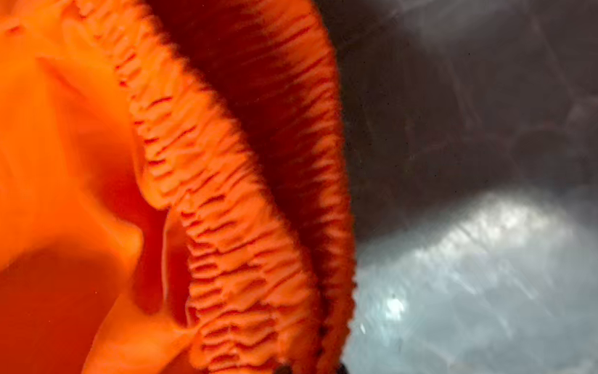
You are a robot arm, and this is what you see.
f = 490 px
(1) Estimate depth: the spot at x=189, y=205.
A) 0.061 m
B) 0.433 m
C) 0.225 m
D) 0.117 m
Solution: D
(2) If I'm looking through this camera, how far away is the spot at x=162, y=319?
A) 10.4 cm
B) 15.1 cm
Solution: B
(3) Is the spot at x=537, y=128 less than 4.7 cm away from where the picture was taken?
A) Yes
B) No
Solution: B
